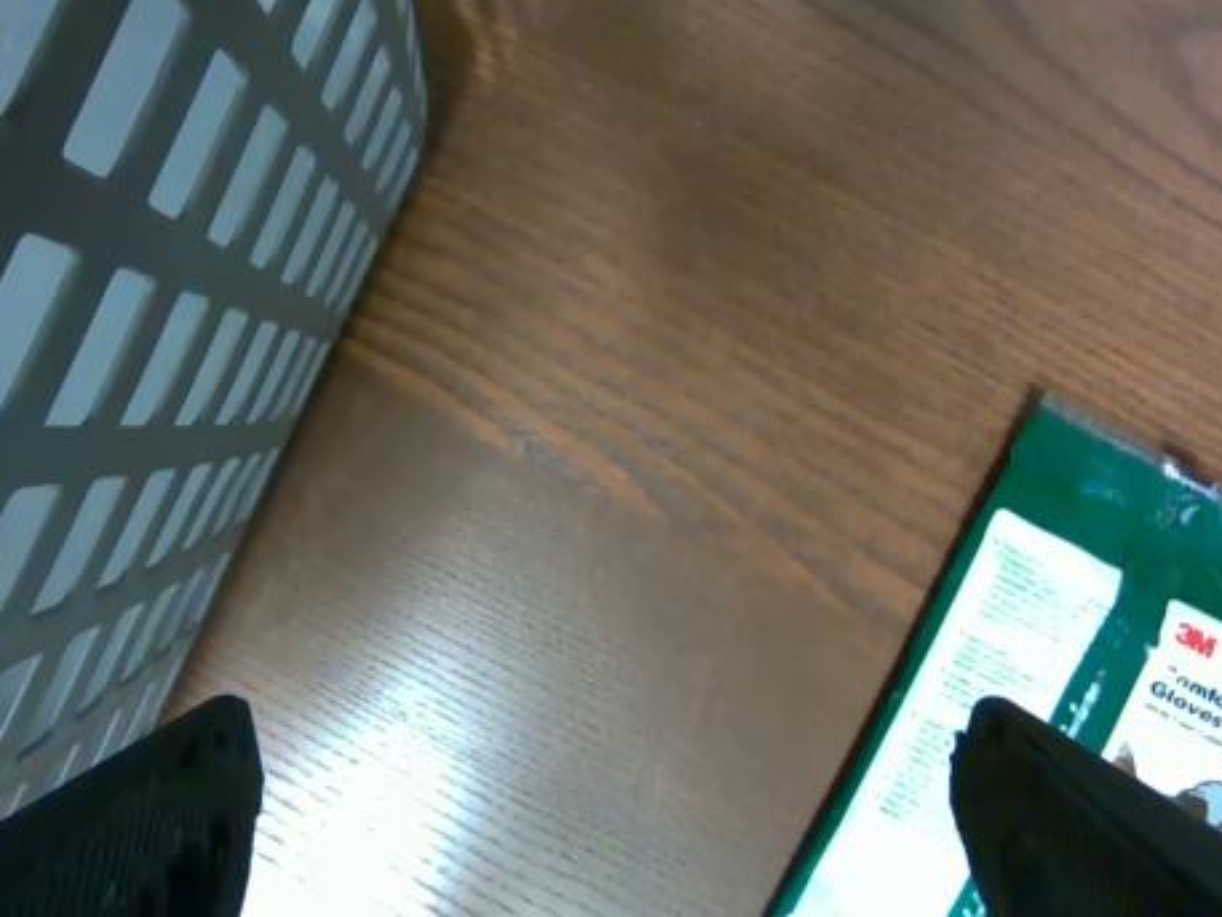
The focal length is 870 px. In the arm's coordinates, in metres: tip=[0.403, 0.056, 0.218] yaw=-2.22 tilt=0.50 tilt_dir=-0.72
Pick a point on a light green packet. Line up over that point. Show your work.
Light green packet: pixel (1143, 610)
Going straight down, the gripper lands at: (577, 554)
Gap right in the image: about 0.205 m
Gap up in the image: about -0.017 m
Image right, in the arm's axes = (cos(yaw), sin(yaw)) = (cos(-2.22), sin(-2.22)) = (-0.605, -0.797)
Image up, in the arm's axes = (-sin(yaw), cos(yaw)) = (0.797, -0.605)
Move = gap right * image right + gap up * image up = 0.205 * (-0.605, -0.797) + (-0.017) * (0.797, -0.605) = (-0.138, -0.153) m
Target = tip + move = (0.403, 0.056) + (-0.138, -0.153) = (0.265, -0.097) m
Distance to move = sqrt((-0.138)^2 + (-0.153)^2) = 0.206 m
Lined up to begin with (within 0.02 m)? 0.206 >= 0.02, so no
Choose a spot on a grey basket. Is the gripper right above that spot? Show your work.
Grey basket: pixel (84, 143)
Going straight down, the gripper lands at: (577, 554)
Gap right in the image: about -0.065 m
Gap up in the image: about 0.071 m
Image right, in the arm's axes = (cos(yaw), sin(yaw)) = (cos(-2.22), sin(-2.22)) = (-0.605, -0.797)
Image up, in the arm's axes = (-sin(yaw), cos(yaw)) = (0.797, -0.605)
Move = gap right * image right + gap up * image up = -0.065 * (-0.605, -0.797) + 0.071 * (0.797, -0.605) = (0.096, 0.009) m
Target = tip + move = (0.403, 0.056) + (0.096, 0.009) = (0.499, 0.065) m
Distance to move = sqrt(0.096^2 + 0.009^2) = 0.096 m
Lined up (within 0.02 m)? 0.096 >= 0.02, so no
